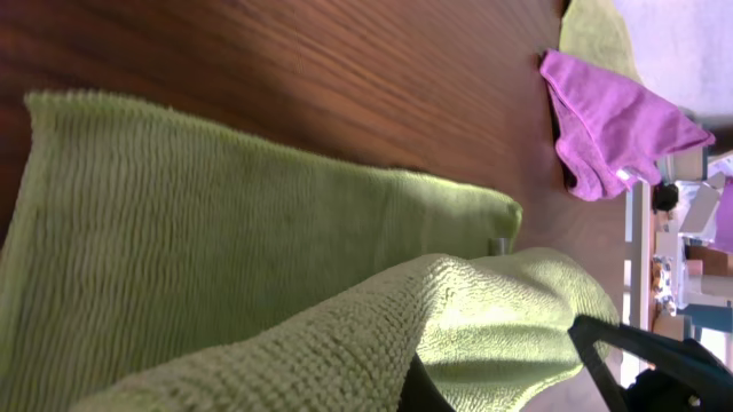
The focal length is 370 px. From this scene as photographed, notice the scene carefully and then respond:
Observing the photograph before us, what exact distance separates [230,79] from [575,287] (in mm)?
218

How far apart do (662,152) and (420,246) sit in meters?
0.474

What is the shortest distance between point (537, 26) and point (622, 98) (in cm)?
14.3

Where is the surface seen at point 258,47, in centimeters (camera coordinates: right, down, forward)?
(-4.4, -6.3, 14.6)

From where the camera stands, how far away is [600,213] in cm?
59.6

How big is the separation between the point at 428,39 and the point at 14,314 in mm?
231

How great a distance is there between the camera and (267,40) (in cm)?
14.9

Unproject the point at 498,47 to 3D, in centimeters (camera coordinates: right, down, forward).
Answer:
(10.8, -13.3, 30.8)

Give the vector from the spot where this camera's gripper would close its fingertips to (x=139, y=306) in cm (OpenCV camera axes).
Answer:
(-7.2, -0.2, 2.2)

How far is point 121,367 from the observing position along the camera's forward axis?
114 mm

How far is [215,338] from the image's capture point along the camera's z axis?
13.6cm

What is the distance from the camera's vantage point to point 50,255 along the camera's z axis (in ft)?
0.333

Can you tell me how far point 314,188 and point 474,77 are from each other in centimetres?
17.4

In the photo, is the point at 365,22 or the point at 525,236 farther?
the point at 525,236

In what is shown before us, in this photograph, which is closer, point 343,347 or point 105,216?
point 343,347

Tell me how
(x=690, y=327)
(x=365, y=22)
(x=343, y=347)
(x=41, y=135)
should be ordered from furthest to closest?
(x=690, y=327) > (x=365, y=22) > (x=41, y=135) > (x=343, y=347)

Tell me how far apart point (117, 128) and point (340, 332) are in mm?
94

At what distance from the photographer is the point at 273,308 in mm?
154

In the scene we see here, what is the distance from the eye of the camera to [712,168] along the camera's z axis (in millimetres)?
1035

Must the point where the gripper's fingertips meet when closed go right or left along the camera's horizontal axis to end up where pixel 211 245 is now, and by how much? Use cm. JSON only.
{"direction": "left", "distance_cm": 5.6}

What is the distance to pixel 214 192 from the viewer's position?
13.5 cm

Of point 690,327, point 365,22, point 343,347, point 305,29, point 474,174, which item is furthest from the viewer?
point 690,327

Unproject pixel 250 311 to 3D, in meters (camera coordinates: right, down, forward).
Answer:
(-0.047, 0.042, 0.147)

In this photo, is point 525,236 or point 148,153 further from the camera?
point 525,236

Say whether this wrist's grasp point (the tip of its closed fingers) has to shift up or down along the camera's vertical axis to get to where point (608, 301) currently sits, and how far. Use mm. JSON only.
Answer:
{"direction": "down", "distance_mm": 25}

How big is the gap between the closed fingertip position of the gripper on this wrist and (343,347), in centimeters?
2.2

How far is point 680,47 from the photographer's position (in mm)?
686
